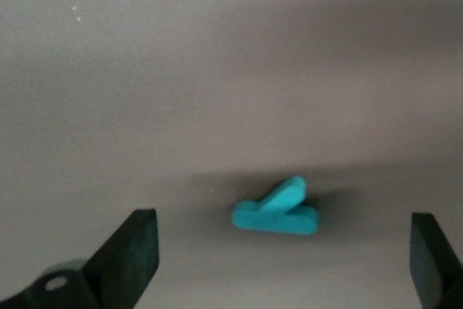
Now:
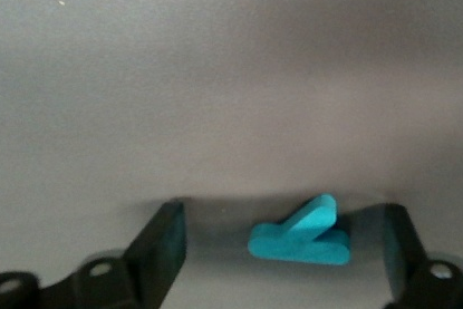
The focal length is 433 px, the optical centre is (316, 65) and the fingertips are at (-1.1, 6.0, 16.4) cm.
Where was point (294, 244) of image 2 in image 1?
[269, 217]
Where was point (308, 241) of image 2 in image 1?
[281, 215]
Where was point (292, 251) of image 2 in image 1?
[268, 223]
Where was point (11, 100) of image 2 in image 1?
[36, 99]
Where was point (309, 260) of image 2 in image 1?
[282, 230]
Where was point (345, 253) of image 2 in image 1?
[312, 224]
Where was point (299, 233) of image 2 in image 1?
[273, 208]
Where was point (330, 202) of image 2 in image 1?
[300, 182]
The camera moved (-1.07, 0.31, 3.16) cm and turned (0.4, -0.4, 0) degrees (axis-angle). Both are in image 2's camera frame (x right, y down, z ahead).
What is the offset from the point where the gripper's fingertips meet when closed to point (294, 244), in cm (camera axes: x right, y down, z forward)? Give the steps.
Same point in image 1: (269, 217)
Lens distortion: small
Without the rotation = (269, 217) rotated by (-0.4, 0.4, 0) degrees = (272, 220)
Shift in y = 220 − 244 = -24 px
Pixels from centre = 220 − 65 = 155 px
Depth = (focal length × move down − pixels from centre × move ahead) ÷ shift = (433 × 0.31 − 155 × 3.16) ÷ (-24) = (134.23 − 489.8) ÷ (-24) = -355.57 ÷ (-24) = 14.8 cm
Right of the camera = (x − centre x) × depth ÷ focal length = (294 − 316) × 14.8 ÷ 433 = -0.8 cm
Down from the camera = (y − centre y) × depth ÷ focal length = (244 − 65) × 14.8 ÷ 433 = 6.1 cm
Offset = (right, down, depth) − fingertips = (-0.8, 6.1, 14.8) − (-1.1, 6.0, 16.4) = (0.3, 0.1, -1.6) cm
Would the fingertips close on that exact spot? yes
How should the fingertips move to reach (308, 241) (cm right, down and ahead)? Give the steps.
Same point in image 1: (281, 215)
Lens distortion: small
Without the rotation = (281, 215) rotated by (-0.4, 0.4, 0) degrees = (284, 218)
Shift in x = 284 − 308 = -24 px
Pixels from centre = 284 − 316 = -32 px
Depth = (focal length × move right − pixels from centre × move ahead) ÷ shift = (433 × (-1.07) − (-32) × 3.16) ÷ (-24) = (-463.31 − (-101.12)) ÷ (-24) = -362.19 ÷ (-24) = 15.1 cm
Right of the camera = (x − centre x) × depth ÷ focal length = (308 − 316) × 15.1 ÷ 433 = -0.3 cm
Down from the camera = (y − centre y) × depth ÷ focal length = (241 − 65) × 15.1 ÷ 433 = 6.1 cm
Offset = (right, down, depth) − fingertips = (-0.3, 6.1, 15.1) − (-1.1, 6.0, 16.4) = (0.8, 0.1, -1.3) cm
Would the fingertips close on that exact spot? yes
